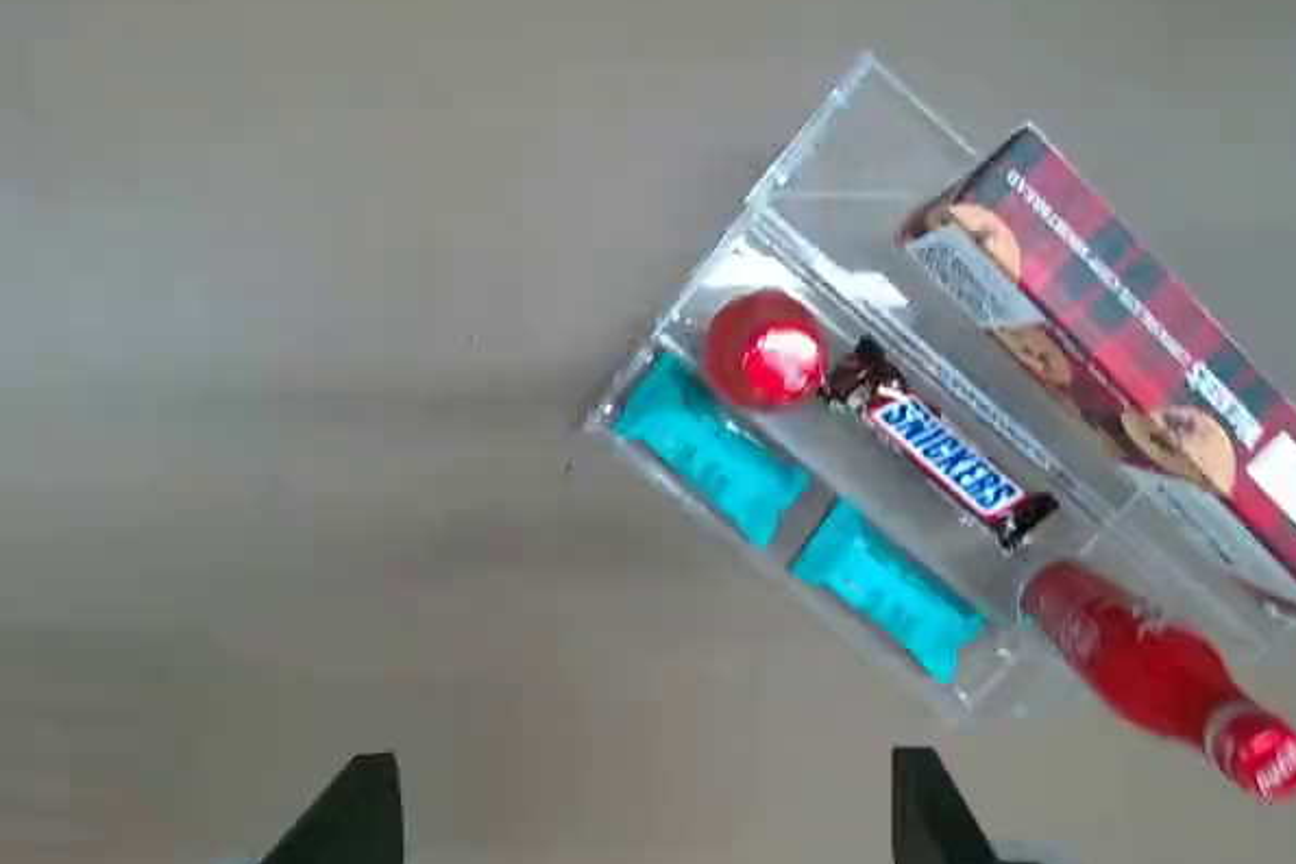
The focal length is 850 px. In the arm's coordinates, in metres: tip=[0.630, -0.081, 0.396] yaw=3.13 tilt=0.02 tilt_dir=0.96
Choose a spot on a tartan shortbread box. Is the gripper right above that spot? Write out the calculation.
Tartan shortbread box: at (1024, 244)
Going straight down, the gripper lands at: (694, 473)
Gap right in the image ≈ 0.119 m
Gap up in the image ≈ 0.110 m
Image right, in the arm's axes = (cos(yaw), sin(yaw)) = (cos(3.13), sin(3.13)) = (-1.000, 0.012)
Image up, in the arm's axes = (-sin(yaw), cos(yaw)) = (-0.012, -1.000)
Move = gap right × image right + gap up × image up = 0.119 × (-1.000, 0.012) + 0.110 × (-0.012, -1.000) = (-0.120, -0.109) m
Target = tip + move = (0.630, -0.081) + (-0.120, -0.109) = (0.510, -0.190) m
Length of the move = √((-0.120)² + (-0.109)²) = 0.162 m
Lined up (within 0.02 m)? 0.162 ≥ 0.02, so no
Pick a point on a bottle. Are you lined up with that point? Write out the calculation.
Bottle: at (1148, 664)
Going straight down, the gripper lands at: (694, 473)
Gap right in the image ≈ 0.195 m
Gap up in the image ≈ -0.058 m
Image right, in the arm's axes = (cos(yaw), sin(yaw)) = (cos(3.13), sin(3.13)) = (-1.000, 0.012)
Image up, in the arm's axes = (-sin(yaw), cos(yaw)) = (-0.012, -1.000)
Move = gap right × image right + gap up × image up = 0.195 × (-1.000, 0.012) + (-0.058) × (-0.012, -1.000) = (-0.194, 0.060) m
Target = tip + move = (0.630, -0.081) + (-0.194, 0.060) = (0.436, -0.021) m
Length of the move = √((-0.194)² + 0.060²) = 0.203 m
Lined up (within 0.02 m)? 0.203 ≥ 0.02, so no
